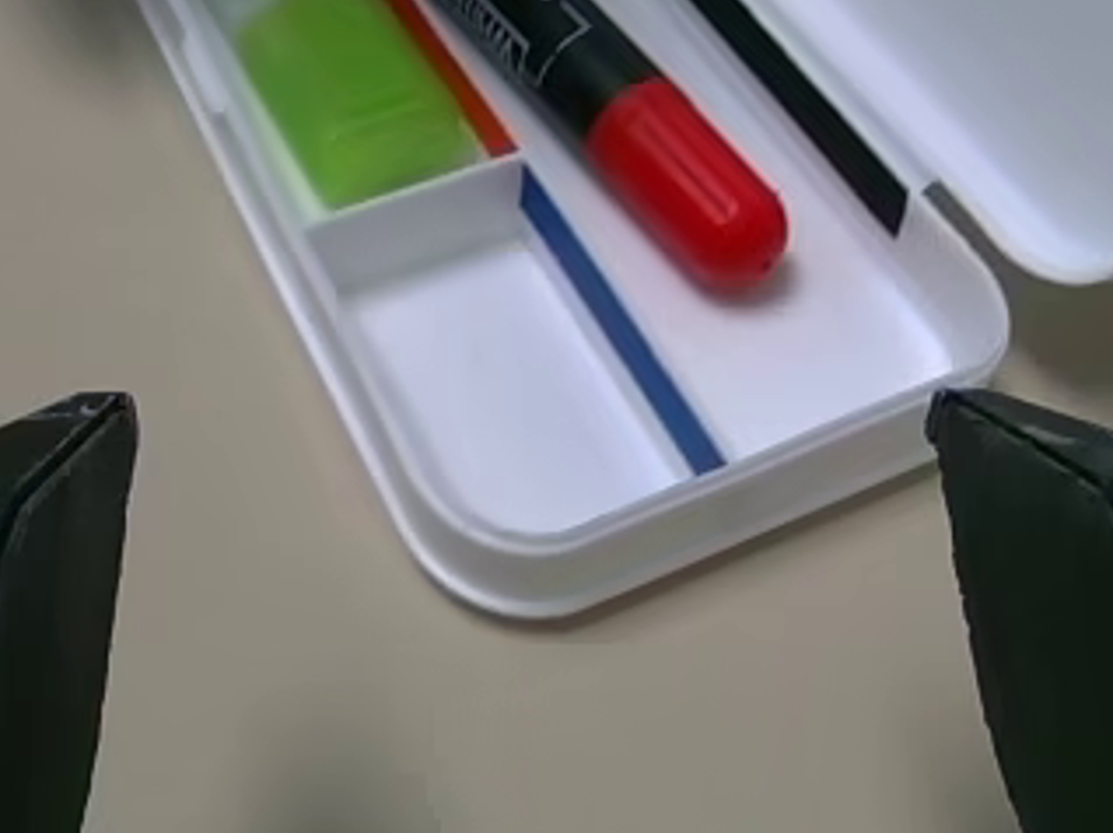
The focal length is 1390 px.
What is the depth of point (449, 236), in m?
0.203
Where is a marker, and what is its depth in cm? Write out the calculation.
Position in the image: (663, 155)
Edge pixels: (515, 78), (594, 4)
Size in pixels = √((594 - 515)² + (78 - 4)²) = 108 px
Real size ≈ 1.7 cm
Distance from the camera = focal length · real size / size in pixels = 1390 · 1.7 / 108 = 21.9 cm
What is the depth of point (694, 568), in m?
0.176
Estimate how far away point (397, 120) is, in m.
0.210
